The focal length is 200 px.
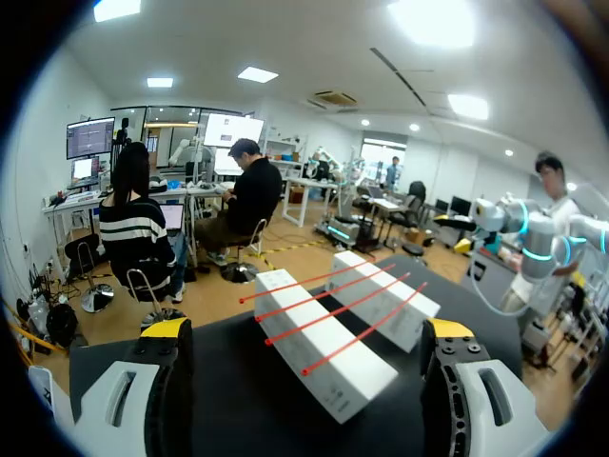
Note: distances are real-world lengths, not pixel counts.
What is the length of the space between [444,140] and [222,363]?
17.962 ft

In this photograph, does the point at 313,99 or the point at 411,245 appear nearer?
the point at 411,245

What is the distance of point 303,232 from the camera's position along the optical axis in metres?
3.131

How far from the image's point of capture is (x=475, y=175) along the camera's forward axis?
3.339m

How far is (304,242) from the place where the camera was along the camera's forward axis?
109.99 inches

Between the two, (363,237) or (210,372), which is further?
(363,237)

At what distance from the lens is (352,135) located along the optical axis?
18.722 feet

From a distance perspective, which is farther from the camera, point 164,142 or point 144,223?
point 164,142

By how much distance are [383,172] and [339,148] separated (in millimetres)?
1503

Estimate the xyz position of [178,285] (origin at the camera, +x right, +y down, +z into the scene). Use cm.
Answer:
(-98.7, 37.7, 126.3)

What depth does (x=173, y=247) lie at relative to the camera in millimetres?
1009

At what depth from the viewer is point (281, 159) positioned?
458.8 centimetres

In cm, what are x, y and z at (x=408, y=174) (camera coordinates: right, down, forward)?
(270.7, -164.7, 483.6)

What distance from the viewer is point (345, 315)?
0.448m

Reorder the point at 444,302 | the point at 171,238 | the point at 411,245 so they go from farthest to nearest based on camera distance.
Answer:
the point at 411,245
the point at 171,238
the point at 444,302

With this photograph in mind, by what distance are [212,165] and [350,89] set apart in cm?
275.8

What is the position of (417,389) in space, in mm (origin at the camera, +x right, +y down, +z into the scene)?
(204, 291, 254)

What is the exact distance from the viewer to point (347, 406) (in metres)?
0.184

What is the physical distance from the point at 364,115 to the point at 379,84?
1.674 meters

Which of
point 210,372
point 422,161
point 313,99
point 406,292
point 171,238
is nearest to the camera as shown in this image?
point 210,372

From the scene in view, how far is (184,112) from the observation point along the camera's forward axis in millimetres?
4033

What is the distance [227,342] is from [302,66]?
3.370 m

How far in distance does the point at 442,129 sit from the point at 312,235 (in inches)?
138.22
